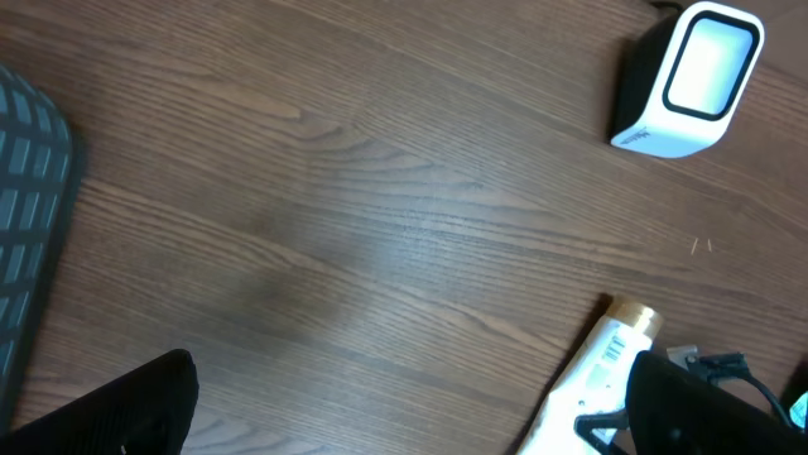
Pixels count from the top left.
left or right the tube at column 587, row 392:
right
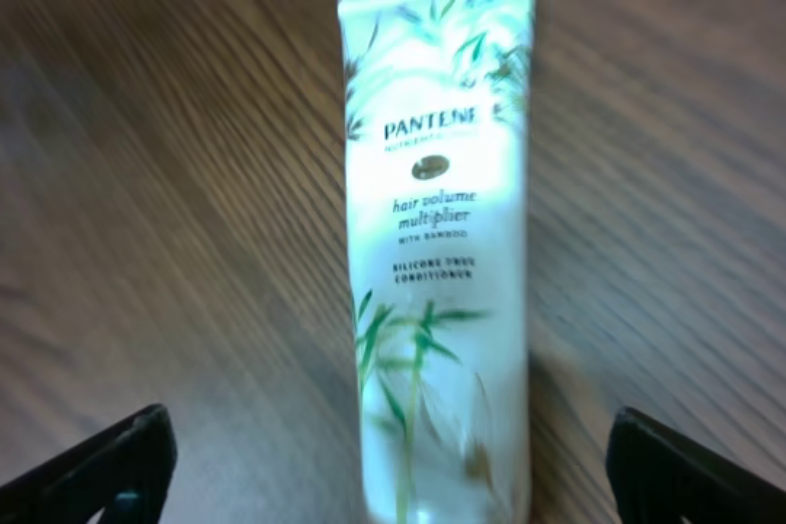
left or right the tube at column 437, row 51:
right
